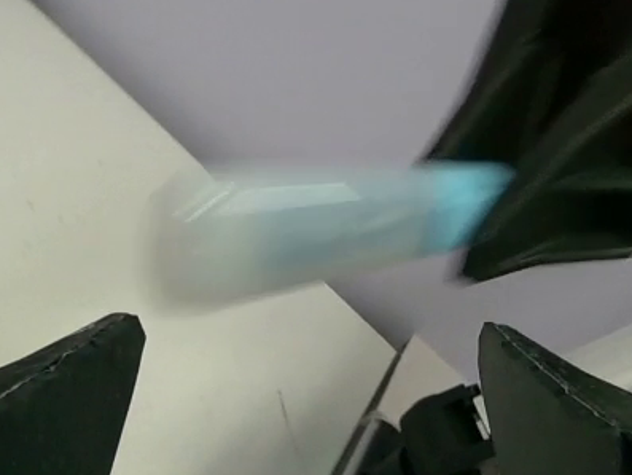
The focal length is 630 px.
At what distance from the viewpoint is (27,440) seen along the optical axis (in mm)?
96

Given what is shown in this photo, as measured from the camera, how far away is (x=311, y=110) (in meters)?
0.783

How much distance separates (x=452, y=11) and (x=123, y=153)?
1.323 feet

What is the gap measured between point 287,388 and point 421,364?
0.235 m

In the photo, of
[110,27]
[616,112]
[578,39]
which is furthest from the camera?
[110,27]

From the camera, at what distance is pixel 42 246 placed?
554 millimetres

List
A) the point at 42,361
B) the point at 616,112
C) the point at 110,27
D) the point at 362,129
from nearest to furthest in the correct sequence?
the point at 42,361, the point at 616,112, the point at 362,129, the point at 110,27

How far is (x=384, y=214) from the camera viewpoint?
0.139 metres

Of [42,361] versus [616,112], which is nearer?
[42,361]

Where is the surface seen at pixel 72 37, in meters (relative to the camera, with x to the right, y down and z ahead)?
(-0.335, -0.275, 0.877)

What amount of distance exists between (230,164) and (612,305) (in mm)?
512

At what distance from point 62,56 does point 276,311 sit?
42.2 centimetres

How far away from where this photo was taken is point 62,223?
0.589 meters

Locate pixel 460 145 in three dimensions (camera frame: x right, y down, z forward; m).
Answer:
(0.042, -0.026, 0.181)

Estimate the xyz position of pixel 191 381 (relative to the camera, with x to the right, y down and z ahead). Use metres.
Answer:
(-0.109, 0.127, 0.550)

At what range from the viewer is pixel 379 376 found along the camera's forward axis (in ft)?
2.403

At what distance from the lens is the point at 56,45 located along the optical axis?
80.5 centimetres

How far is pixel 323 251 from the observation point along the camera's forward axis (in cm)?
13.4

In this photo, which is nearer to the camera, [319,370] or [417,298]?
[319,370]

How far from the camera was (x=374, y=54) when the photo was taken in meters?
0.735

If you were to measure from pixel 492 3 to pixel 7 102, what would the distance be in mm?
525

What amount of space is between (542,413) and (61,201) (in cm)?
58.6
